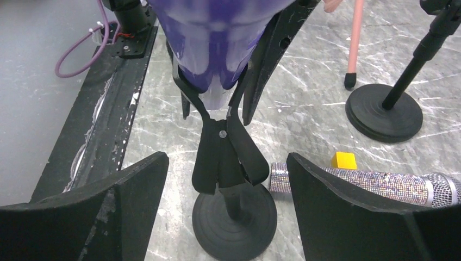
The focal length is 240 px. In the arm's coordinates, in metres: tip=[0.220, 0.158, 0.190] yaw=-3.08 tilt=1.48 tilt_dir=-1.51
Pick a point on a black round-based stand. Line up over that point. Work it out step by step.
Black round-based stand: pixel (234, 238)
Spot straight below the gripper: (225, 159)
Offset right in the image ≈ -0.005 m (measured parallel to the ground, though from here the point appears right of the landing spot)
Offset up in the image ≈ -0.015 m
Image right, in the arm's axes = (cos(yaw), sin(yaw)) = (cos(-3.08), sin(-3.08)) = (-0.998, -0.062)
Image up, in the arm's axes = (-sin(yaw), cos(yaw)) = (0.062, -0.998)
Move = offset right × image right + offset up × image up = -0.005 × (-0.998, -0.062) + (-0.015) × (0.062, -0.998) = (0.004, 0.015) m
Target = tip + move = (0.220, 0.158) + (0.004, 0.015) = (0.224, 0.173) m
Length of the move = √(0.004² + 0.015²) = 0.016 m
Already lined up (within 0.02 m)? 0.016 < 0.02, so yes
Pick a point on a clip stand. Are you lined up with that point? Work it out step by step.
Clip stand: pixel (234, 214)
Spot straight below the gripper: (225, 159)
Offset right in the image ≈ -0.004 m
Offset up in the image ≈ 0.012 m (measured parallel to the ground, though from here the point appears below the landing spot)
Image right, in the arm's axes = (cos(yaw), sin(yaw)) = (cos(-3.08), sin(-3.08)) = (-0.998, -0.062)
Image up, in the arm's axes = (-sin(yaw), cos(yaw)) = (0.062, -0.998)
Move = offset right × image right + offset up × image up = -0.004 × (-0.998, -0.062) + 0.012 × (0.062, -0.998) = (0.005, -0.012) m
Target = tip + move = (0.220, 0.158) + (0.005, -0.012) = (0.225, 0.146) m
Length of the move = √(0.005² + (-0.012)²) = 0.013 m
Lined up (within 0.02 m)? 0.013 < 0.02, so yes
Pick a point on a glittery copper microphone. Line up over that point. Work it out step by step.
Glittery copper microphone: pixel (429, 190)
Spot straight below the gripper: (225, 159)
Offset right in the image ≈ 0.228 m
Offset up in the image ≈ 0.029 m (measured parallel to the ground, though from here the point appears below the landing spot)
Image right, in the arm's axes = (cos(yaw), sin(yaw)) = (cos(-3.08), sin(-3.08)) = (-0.998, -0.062)
Image up, in the arm's axes = (-sin(yaw), cos(yaw)) = (0.062, -0.998)
Move = offset right × image right + offset up × image up = 0.228 × (-0.998, -0.062) + 0.029 × (0.062, -0.998) = (-0.226, -0.043) m
Target = tip + move = (0.220, 0.158) + (-0.226, -0.043) = (-0.006, 0.115) m
Length of the move = √((-0.226)² + (-0.043)²) = 0.230 m
Already lined up (within 0.02 m)? 0.230 ≥ 0.02, so no
